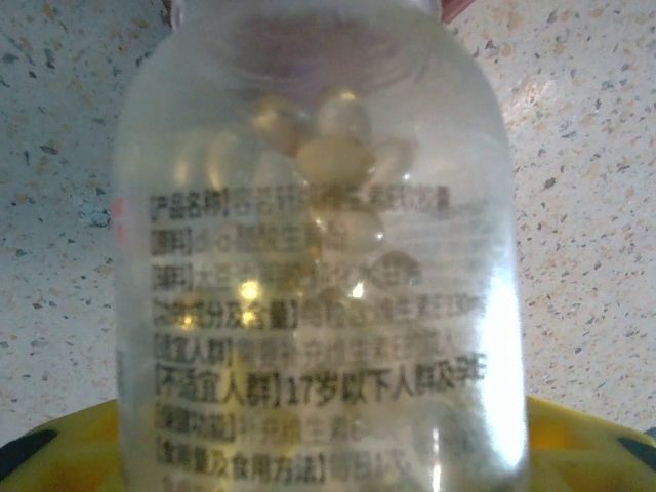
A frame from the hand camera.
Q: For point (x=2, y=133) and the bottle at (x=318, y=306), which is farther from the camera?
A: My answer is point (x=2, y=133).
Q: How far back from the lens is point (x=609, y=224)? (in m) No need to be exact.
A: It's 0.14m away.
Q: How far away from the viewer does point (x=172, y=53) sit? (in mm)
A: 60mm or so.
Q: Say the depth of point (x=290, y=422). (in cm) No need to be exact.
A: 5cm, roughly.
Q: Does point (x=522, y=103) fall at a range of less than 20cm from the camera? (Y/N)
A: Y
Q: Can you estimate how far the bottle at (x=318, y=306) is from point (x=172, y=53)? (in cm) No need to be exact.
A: Close to 4cm.
